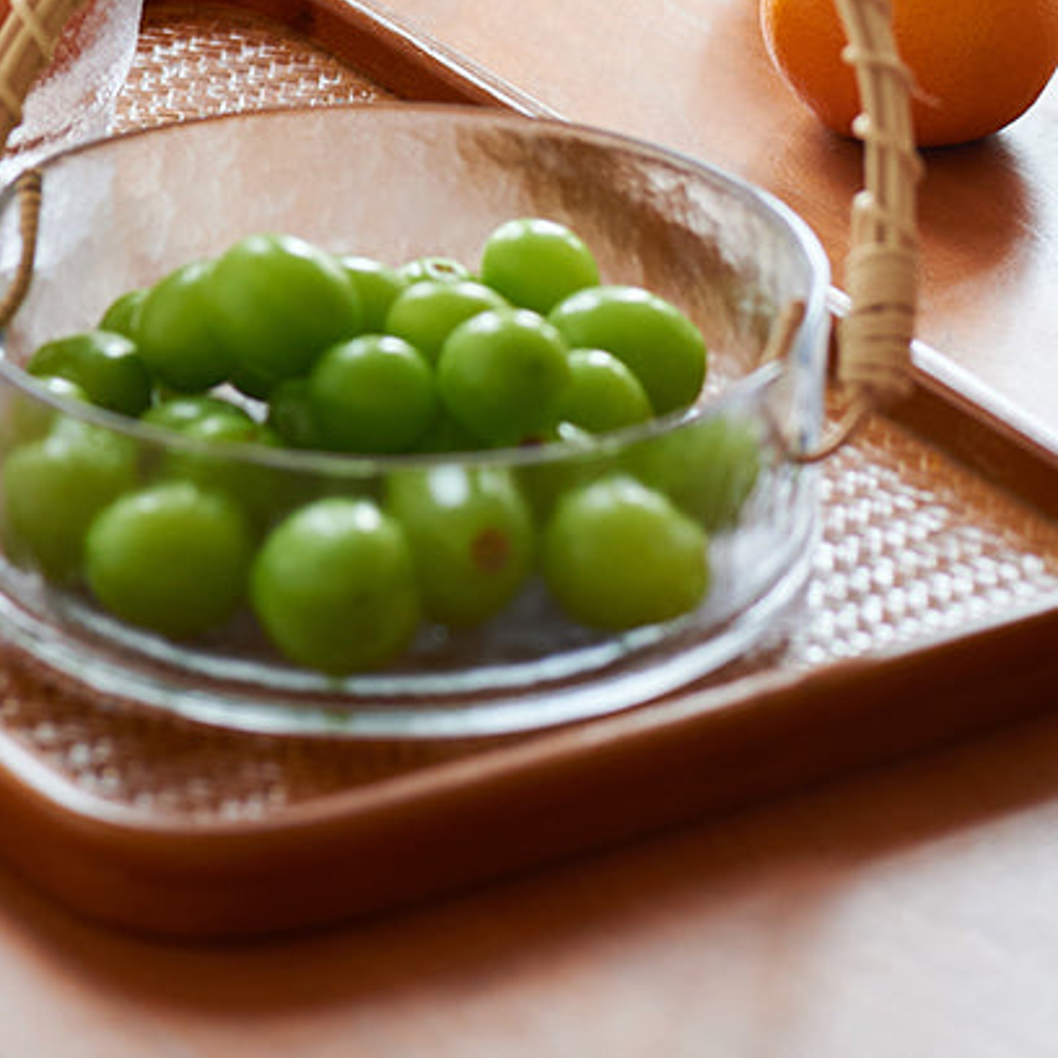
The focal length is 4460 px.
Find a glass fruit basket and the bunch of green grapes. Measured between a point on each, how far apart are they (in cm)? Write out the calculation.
Glass fruit basket: pixel (296, 405), depth: about 92.8 cm
Bunch of green grapes: pixel (374, 411), depth: about 91.2 cm
Gap across the image: about 1.5 cm
Depth gap = 92.8 - 91.2 = 1.6 cm
Distance = sqrt(gap across the image^2 + depth gap^2) = sqrt(1.5^2 + 1.6^2) = 2.2 cm
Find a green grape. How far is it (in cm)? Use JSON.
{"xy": [623, 556], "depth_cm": 89.4}
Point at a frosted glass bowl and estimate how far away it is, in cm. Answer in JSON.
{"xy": [387, 221], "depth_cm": 103.6}
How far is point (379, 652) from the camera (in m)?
0.893
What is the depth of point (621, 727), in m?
0.903
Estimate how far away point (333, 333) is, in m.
0.938
